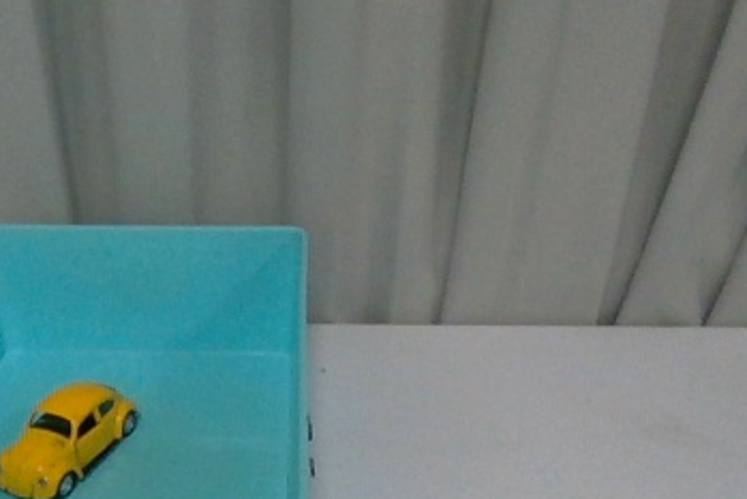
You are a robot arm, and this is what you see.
Q: Can I get the width of the toy at pixel (84, 418) (millimeters)?
A: 46 mm
Q: Tell me how long the toy at pixel (84, 418) is, end to end. (Unit: millimeters)
A: 87 mm
